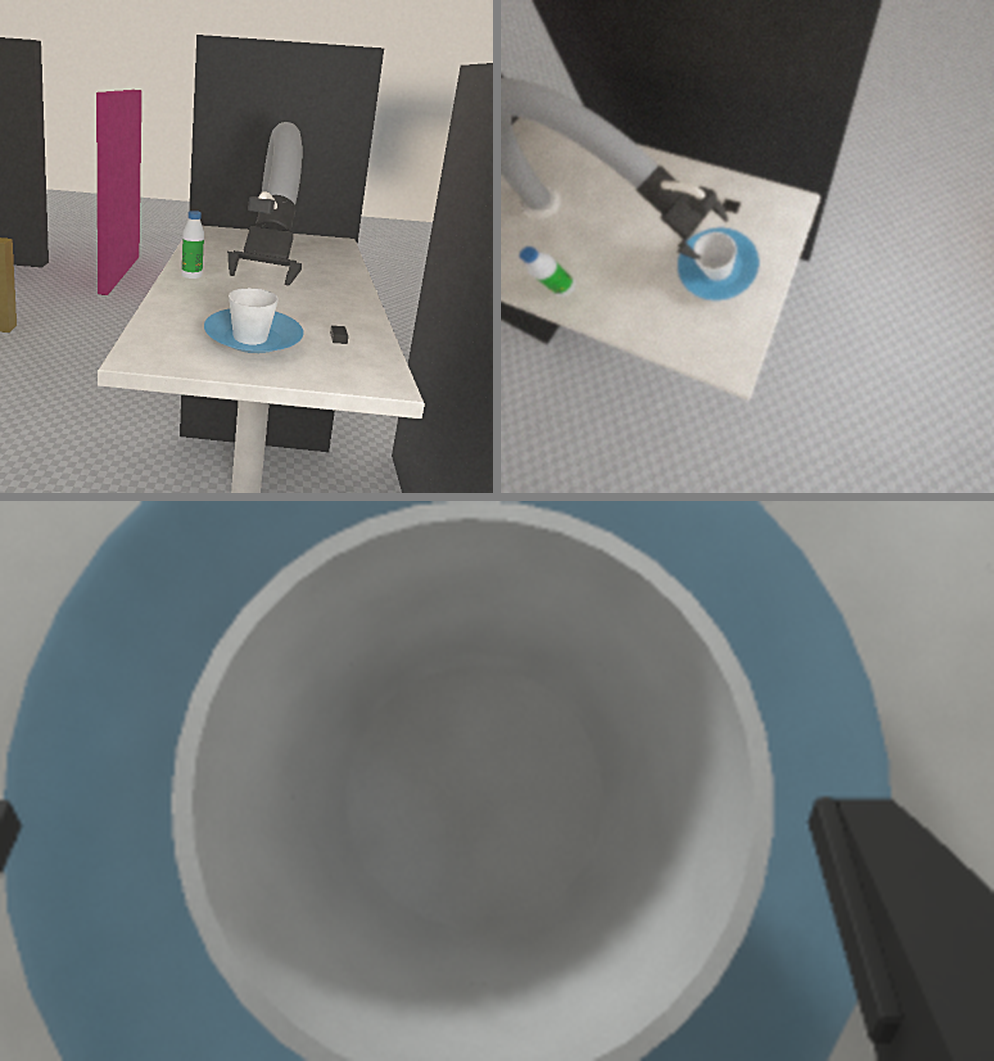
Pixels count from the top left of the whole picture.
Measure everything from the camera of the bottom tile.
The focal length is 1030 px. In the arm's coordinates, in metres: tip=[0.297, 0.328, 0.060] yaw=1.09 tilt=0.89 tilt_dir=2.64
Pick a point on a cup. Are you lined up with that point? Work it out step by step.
Cup: pixel (471, 805)
Going straight down, the gripper lands at: (443, 805)
Offset right in the image ≈ 0.007 m
Offset up in the image ≈ 0.000 m
Image right, in the arm's axes = (cos(yaw), sin(yaw)) = (cos(1.09), sin(1.09)) = (0.462, 0.887)
Image up, in the arm's axes = (-sin(yaw), cos(yaw)) = (-0.887, 0.462)
Move = offset right · image right + offset up · image up = 0.007 · (0.462, 0.887) + 0.000 · (-0.887, 0.462) = (0.003, 0.006) m
Target = tip + move = (0.297, 0.328) + (0.003, 0.006) = (0.300, 0.334) m
Length of the move = √(0.003² + 0.006²) = 0.007 m
Lined up (within 0.02 m)? 0.007 < 0.02, so yes
